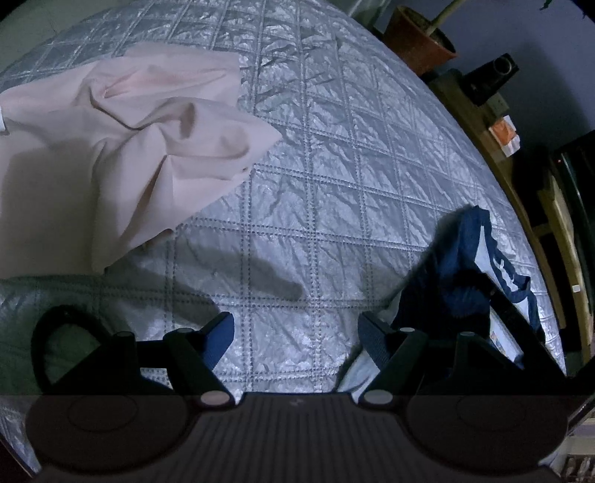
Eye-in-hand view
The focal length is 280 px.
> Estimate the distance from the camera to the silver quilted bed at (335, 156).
236mm
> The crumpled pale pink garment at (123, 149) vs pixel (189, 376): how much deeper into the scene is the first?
64mm
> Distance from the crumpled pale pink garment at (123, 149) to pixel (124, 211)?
38mm
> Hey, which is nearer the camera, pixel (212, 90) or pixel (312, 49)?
pixel (212, 90)
